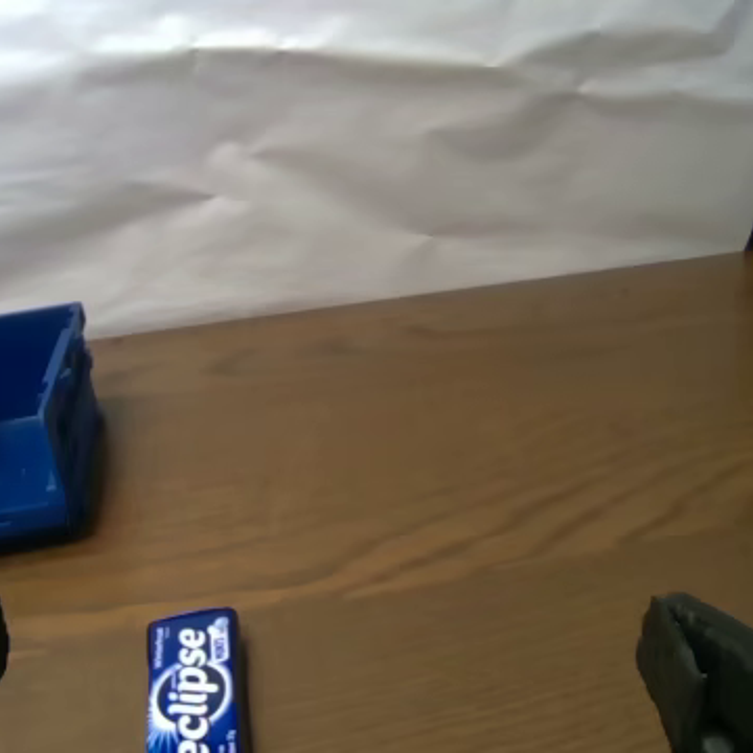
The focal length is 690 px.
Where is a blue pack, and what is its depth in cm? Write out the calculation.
Position in the image: (195, 651)
Edge pixels: (149, 680), (241, 680)
Size in the image = 241 - 149 = 92 px
True size ≈ 3.6 cm
Depth = focal length × true size / size in the image = 690 × 3.6 / 92 = 27.0 cm
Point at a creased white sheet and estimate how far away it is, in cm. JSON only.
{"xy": [172, 160], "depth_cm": 53.6}
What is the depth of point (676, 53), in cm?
56.6
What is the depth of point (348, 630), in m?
0.310
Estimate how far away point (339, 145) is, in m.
0.555
